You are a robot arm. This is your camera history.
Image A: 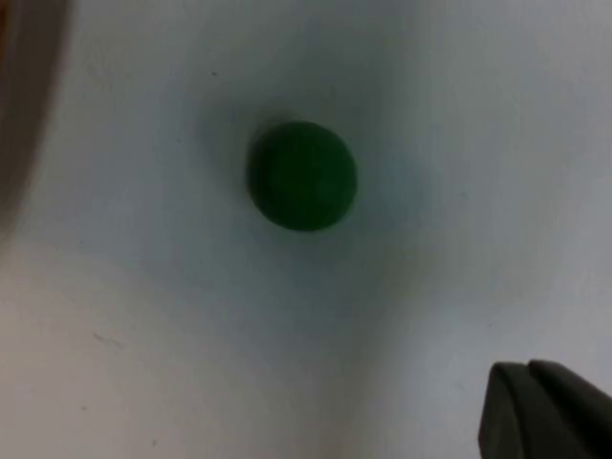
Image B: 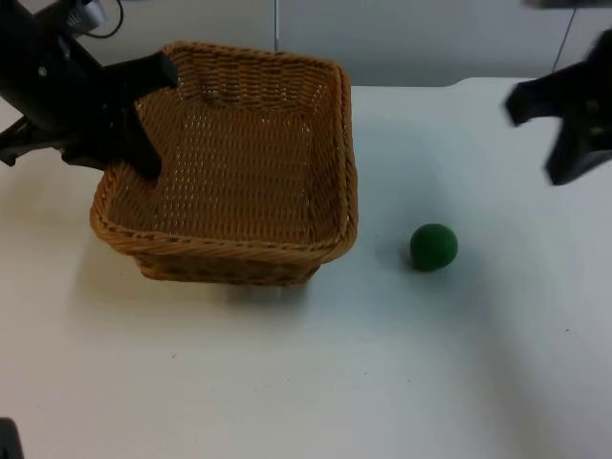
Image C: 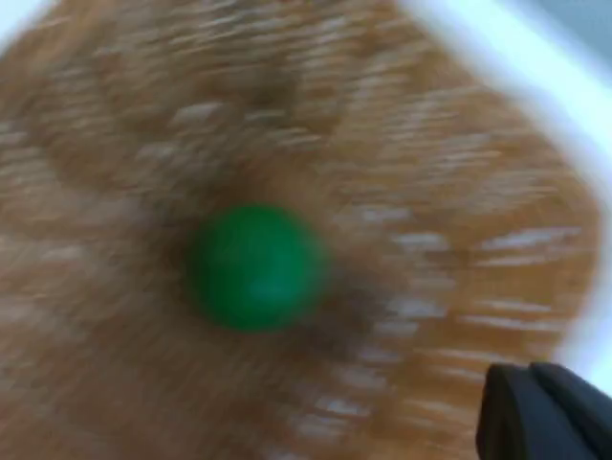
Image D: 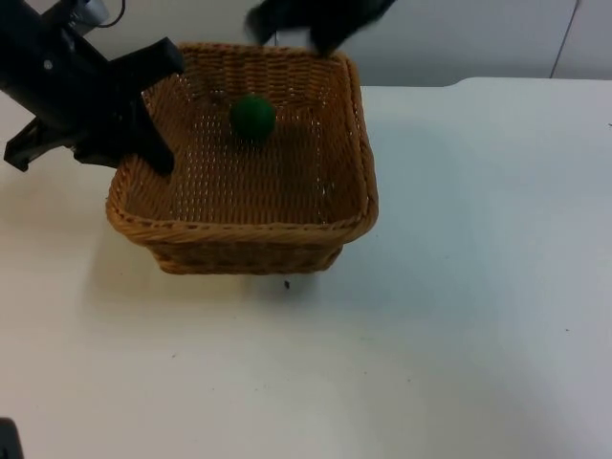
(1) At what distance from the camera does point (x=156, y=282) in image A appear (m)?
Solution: The depth is 0.266 m.
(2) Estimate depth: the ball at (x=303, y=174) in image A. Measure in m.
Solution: I'd say 0.227 m.
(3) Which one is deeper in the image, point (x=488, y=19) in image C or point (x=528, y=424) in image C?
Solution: Probably point (x=488, y=19) in image C.
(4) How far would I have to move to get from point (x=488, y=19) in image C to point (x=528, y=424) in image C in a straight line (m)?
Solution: It's about 0.319 m.
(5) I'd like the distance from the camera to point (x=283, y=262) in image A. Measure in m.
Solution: Somewhere near 0.261 m.
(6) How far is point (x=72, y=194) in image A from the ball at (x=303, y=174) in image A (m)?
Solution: ~0.112 m
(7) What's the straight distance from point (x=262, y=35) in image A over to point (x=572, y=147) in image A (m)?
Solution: ~0.141 m
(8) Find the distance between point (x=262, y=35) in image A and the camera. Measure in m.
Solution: The depth is 0.255 m.
